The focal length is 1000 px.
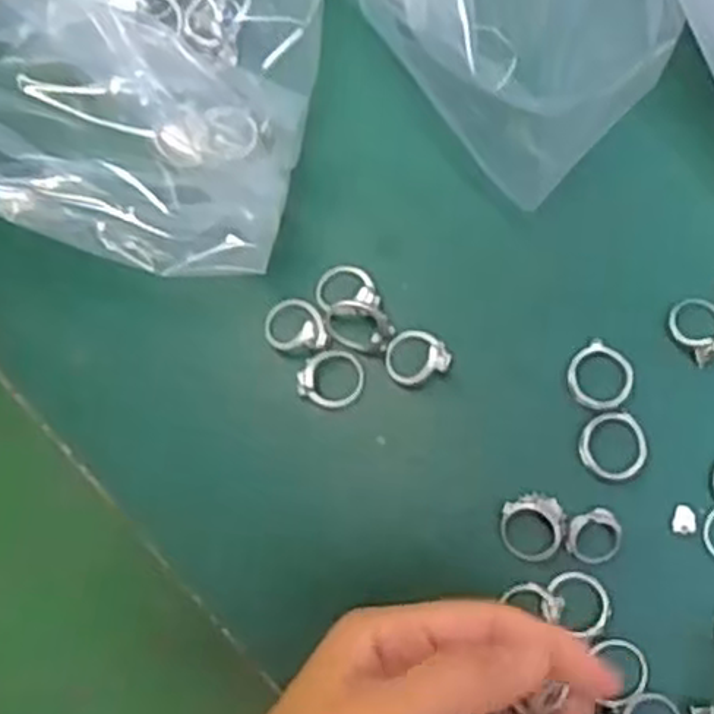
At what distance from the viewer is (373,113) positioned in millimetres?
364

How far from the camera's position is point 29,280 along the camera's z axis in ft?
1.171

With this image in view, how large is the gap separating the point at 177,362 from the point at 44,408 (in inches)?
1.91

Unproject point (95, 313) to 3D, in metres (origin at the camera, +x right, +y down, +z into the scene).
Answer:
(-0.089, -0.015, 0.354)

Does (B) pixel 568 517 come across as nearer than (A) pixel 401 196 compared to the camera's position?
Yes

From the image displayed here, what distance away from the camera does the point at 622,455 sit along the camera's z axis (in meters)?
0.329

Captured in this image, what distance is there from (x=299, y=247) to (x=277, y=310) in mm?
26

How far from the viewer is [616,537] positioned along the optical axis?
32.3cm

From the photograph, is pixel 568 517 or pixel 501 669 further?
pixel 568 517

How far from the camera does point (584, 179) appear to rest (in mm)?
348

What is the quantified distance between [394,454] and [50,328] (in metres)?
0.127

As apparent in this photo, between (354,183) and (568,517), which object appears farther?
(354,183)

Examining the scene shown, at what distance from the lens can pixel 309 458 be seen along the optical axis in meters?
0.341

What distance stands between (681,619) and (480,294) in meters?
0.130

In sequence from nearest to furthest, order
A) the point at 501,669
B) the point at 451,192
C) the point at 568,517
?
the point at 501,669
the point at 568,517
the point at 451,192

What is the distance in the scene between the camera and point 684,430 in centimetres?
32.9

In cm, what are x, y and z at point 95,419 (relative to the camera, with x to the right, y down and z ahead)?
(-8.8, 2.1, 34.9)

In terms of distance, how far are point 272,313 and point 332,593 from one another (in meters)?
0.097

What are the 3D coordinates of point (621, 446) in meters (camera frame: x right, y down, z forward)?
(0.089, 0.030, 0.329)

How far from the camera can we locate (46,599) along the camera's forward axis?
3.574 ft

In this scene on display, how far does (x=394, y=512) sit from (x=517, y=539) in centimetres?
4.3

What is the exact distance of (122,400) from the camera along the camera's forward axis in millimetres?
349

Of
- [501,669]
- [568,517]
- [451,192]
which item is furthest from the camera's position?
[451,192]
